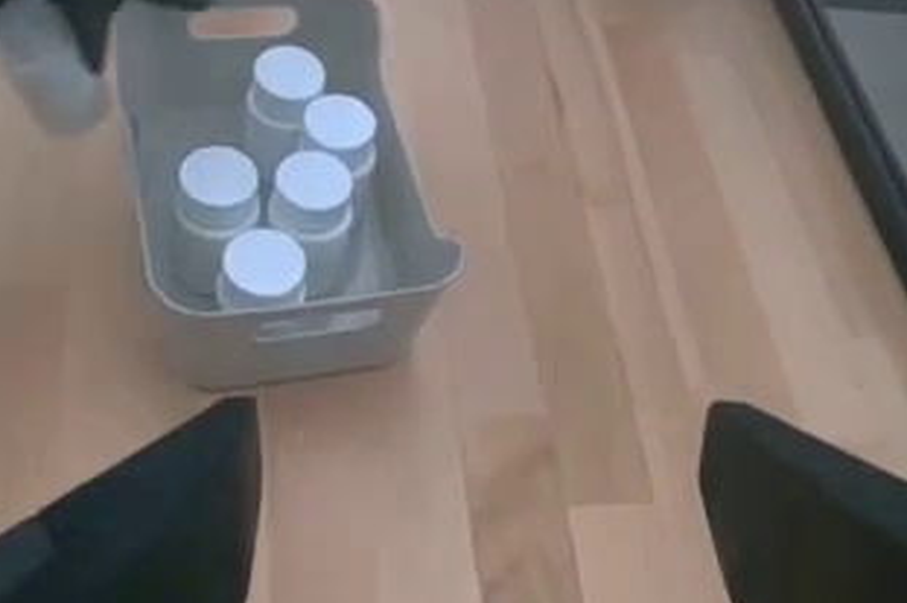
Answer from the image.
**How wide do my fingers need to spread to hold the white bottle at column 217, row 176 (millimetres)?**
37

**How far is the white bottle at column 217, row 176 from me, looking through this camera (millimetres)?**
436

